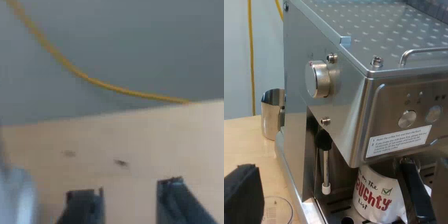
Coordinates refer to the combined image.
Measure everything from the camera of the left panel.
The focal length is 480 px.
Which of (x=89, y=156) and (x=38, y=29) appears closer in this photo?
(x=89, y=156)

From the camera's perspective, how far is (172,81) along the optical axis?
1319 mm

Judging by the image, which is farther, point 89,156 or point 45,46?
point 45,46

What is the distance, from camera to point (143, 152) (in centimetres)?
62.8

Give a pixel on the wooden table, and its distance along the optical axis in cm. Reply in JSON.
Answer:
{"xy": [176, 142], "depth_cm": 63.9}

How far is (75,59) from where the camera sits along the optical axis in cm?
123.7

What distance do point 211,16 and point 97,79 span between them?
1.107 ft

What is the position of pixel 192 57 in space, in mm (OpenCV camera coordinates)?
(214, -144, 1267)

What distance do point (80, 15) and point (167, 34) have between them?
227mm

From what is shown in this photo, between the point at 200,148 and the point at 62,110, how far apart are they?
762 mm

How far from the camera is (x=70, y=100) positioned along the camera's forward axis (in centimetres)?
132.3

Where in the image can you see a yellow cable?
[100,82]

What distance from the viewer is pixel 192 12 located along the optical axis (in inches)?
46.21

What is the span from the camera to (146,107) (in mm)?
1363

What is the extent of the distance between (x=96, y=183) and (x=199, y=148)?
0.468 ft

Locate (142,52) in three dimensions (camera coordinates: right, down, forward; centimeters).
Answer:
(7.9, -15.5, 124.1)

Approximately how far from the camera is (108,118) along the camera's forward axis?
0.689 metres

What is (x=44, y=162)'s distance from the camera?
632 millimetres

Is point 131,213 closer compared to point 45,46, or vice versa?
point 131,213
